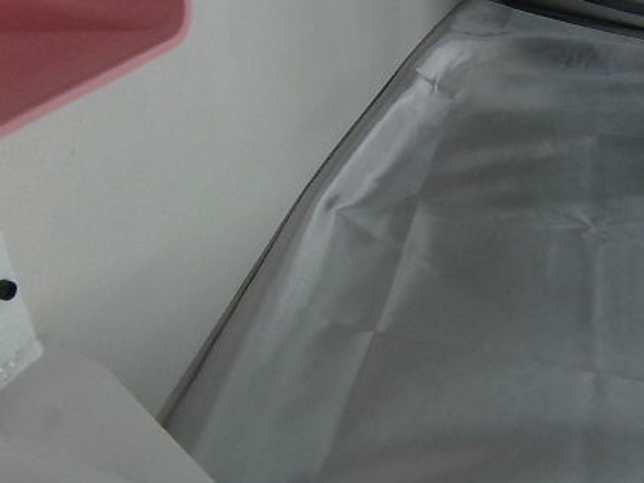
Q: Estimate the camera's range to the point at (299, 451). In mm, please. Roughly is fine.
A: 527 mm
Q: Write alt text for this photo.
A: Creased, shiny grey material beside a pale surface, with a pink object at the top left corner.
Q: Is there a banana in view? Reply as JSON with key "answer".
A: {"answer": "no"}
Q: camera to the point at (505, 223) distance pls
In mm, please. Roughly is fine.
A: 729 mm
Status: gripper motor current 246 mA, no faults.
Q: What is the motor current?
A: 246 mA
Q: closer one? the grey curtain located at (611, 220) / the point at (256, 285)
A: the point at (256, 285)
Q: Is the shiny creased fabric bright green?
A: No, it's grey.
